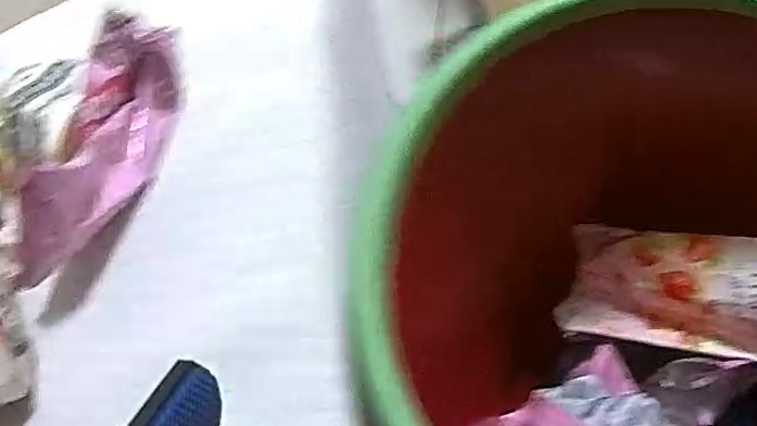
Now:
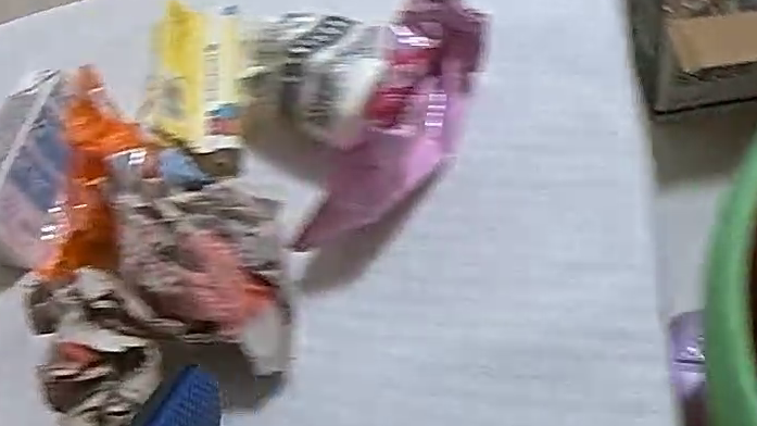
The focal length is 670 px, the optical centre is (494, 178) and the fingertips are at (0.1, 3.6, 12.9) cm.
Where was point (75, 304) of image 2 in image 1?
out of view
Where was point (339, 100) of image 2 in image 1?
[44, 142]
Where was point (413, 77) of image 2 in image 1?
[109, 107]
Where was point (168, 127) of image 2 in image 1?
out of view
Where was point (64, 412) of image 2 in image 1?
out of view
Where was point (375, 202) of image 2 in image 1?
[65, 232]
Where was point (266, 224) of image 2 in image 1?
out of view
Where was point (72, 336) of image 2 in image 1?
out of view
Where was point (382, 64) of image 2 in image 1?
[78, 100]
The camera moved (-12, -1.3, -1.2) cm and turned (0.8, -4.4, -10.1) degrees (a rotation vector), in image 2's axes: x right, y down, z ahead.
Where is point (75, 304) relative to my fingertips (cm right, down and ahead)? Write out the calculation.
Same point in image 1: out of view, so can't triangulate
Depth ~ 25.2 cm
Right of the camera ~ -18.7 cm
Down from the camera ~ 5.6 cm
Offset = (right, down, depth) - fingertips = (-18.7, 5.6, 25.2) - (0.1, 3.6, 12.9) = (-18.8, 2.0, 12.3) cm
If I closed now, would that point be between the fingertips? no
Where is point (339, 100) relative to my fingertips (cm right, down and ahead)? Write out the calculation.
Same point in image 1: (44, 142)
Lens distortion: too large to triangulate
Depth ~ 30.1 cm
Right of the camera ~ -7.1 cm
Down from the camera ~ -3.6 cm
Offset = (right, down, depth) - fingertips = (-7.1, -3.6, 30.1) - (0.1, 3.6, 12.9) = (-7.2, -7.2, 17.2) cm
If I closed now, would that point be between the fingertips? no
